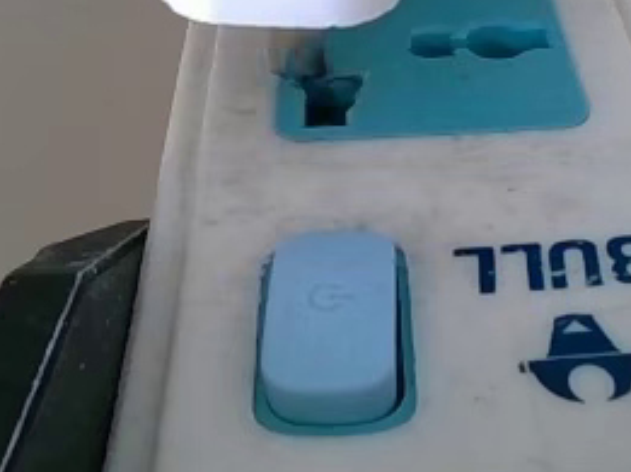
Find the pale blue rocker switch. Give the pixel, then the depth in cm. (Use N/A if it's out of view.) -> (327, 325), 7.6 cm
